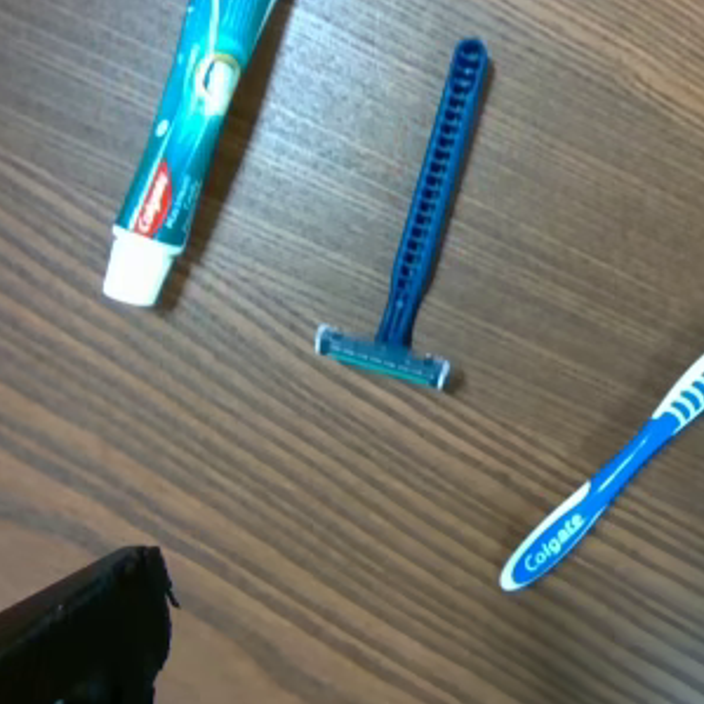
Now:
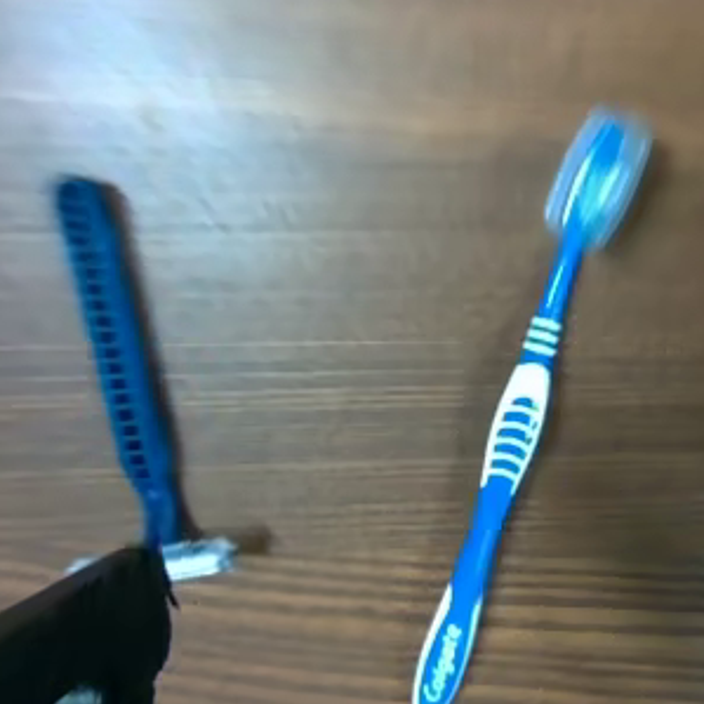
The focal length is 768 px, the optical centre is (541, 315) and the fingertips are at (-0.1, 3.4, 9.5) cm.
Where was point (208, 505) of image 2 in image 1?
[428, 333]
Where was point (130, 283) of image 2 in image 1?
[469, 138]
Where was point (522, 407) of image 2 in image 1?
out of view
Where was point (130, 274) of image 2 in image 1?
[472, 131]
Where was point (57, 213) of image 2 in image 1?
[446, 60]
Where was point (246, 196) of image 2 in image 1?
[583, 118]
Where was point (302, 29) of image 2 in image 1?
[684, 22]
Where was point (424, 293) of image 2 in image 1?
[676, 255]
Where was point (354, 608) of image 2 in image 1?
[495, 470]
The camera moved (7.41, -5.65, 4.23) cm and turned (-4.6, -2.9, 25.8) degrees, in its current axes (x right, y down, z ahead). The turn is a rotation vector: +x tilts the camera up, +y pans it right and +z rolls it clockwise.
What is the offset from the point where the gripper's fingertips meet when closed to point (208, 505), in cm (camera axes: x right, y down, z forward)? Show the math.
In image 1: (428, 333)
Lens distortion: small
Without the rotation = (428, 333) rotated by (4.6, 2.9, -25.8) degrees = (472, 312)
Disparity in x = 472 - 208 = 264 px
Pixels from centre = 472 - 541 = -69 px
Depth = (focal length · move right - pixels from centre · move ahead) / disparity = (768 · 7.41 - (-69) · 4.23) / 264 = (5690.88 - (-291.87)) / 264 = 5982.75 / 264 = 22.7 cm
Right of the camera = (x - centre x) · depth / focal length = (208 - 541) · 22.7 / 768 = -9.8 cm
Down from the camera = (y - centre y) · depth / focal length = (505 - 315) · 22.7 / 768 = 5.6 cm
Offset = (right, down, depth) - fingertips = (-9.8, 5.6, 22.7) - (-0.1, 3.4, 9.5) = (-9.7, 2.2, 13.2) cm
Between the fingers? no
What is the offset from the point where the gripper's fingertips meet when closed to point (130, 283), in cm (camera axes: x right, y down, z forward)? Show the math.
In image 1: (469, 138)
Lens distortion: small
Without the rotation = (469, 138) rotated by (4.6, 2.9, -25.8) degrees = (421, 117)
Disparity in x = 421 - 130 = 291 px
Pixels from centre = 421 - 541 = -120 px
Depth = (focal length · move right - pixels from centre · move ahead) / disparity = (768 · 7.41 - (-120) · 4.23) / 291 = (5690.88 - (-507.6)) / 291 = 6198.48 / 291 = 21.3 cm
Right of the camera = (x - centre x) · depth / focal length = (130 - 541) · 21.3 / 768 = -11.4 cm
Down from the camera = (y - centre y) · depth / focal length = (283 - 315) · 21.3 / 768 = -0.9 cm
Offset = (right, down, depth) - fingertips = (-11.4, -0.9, 21.3) - (-0.1, 3.4, 9.5) = (-11.3, -4.3, 11.8) cm
Between the fingers? no
